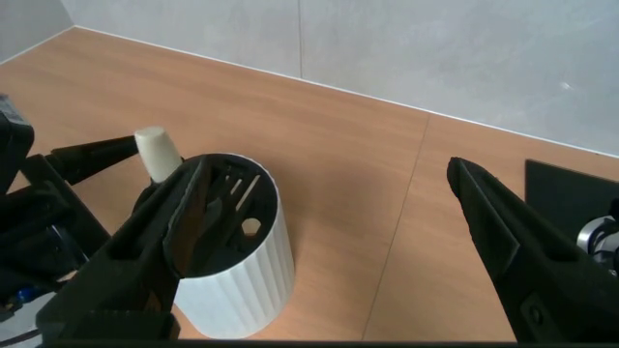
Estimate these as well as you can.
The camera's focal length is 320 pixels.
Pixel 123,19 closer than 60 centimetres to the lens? nope
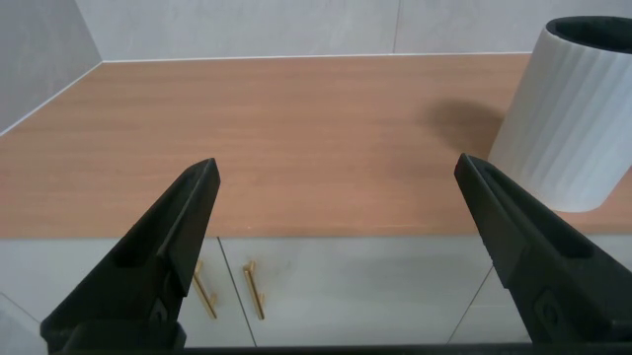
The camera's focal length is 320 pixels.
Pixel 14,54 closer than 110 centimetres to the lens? yep
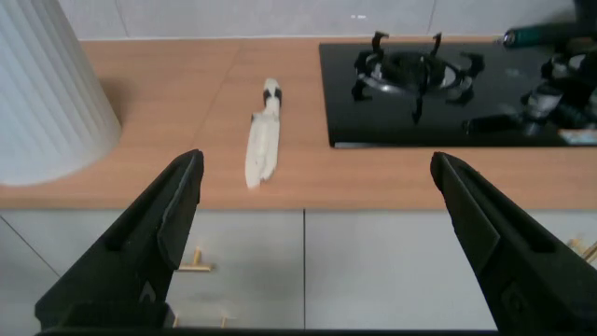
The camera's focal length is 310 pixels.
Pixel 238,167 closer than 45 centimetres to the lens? yep
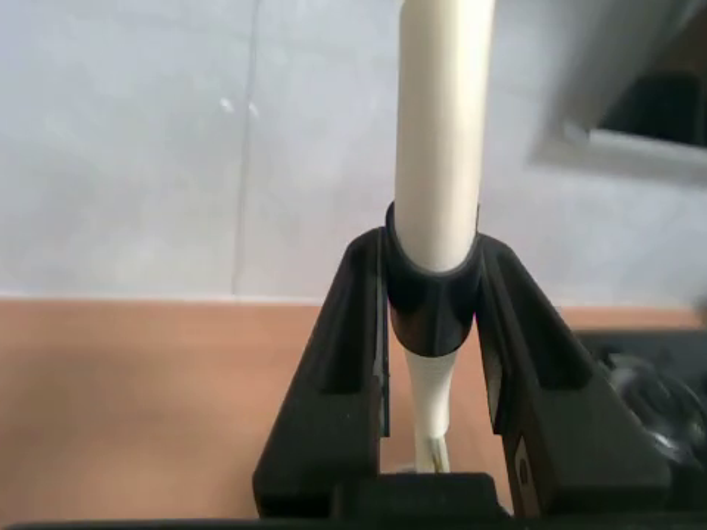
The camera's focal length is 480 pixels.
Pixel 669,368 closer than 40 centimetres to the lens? nope
